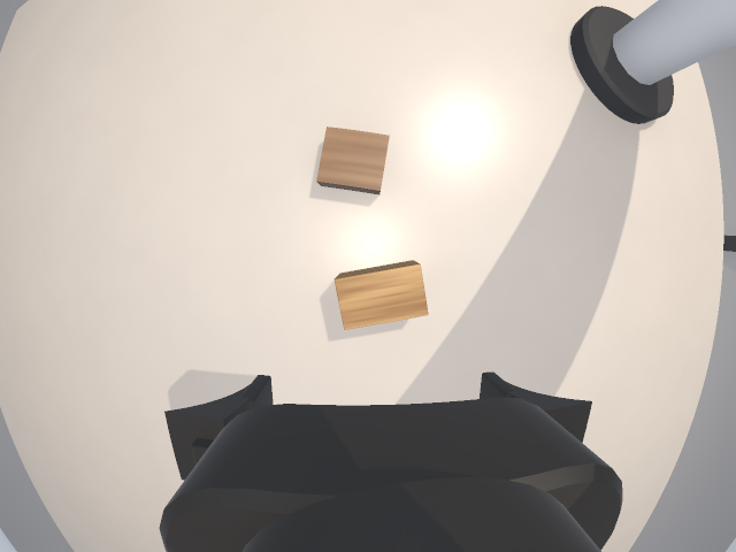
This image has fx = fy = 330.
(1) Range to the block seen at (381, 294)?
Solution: In camera coordinates, the block seen at (381, 294) has a depth of 14.8 cm.
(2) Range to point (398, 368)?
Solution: In camera coordinates, point (398, 368) has a depth of 18.1 cm.
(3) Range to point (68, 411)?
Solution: In camera coordinates, point (68, 411) has a depth of 19.1 cm.
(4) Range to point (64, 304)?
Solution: In camera coordinates, point (64, 304) has a depth of 17.9 cm.
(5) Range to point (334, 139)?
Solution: In camera coordinates, point (334, 139) has a depth of 15.2 cm.
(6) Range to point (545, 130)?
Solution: In camera coordinates, point (545, 130) has a depth of 16.4 cm.
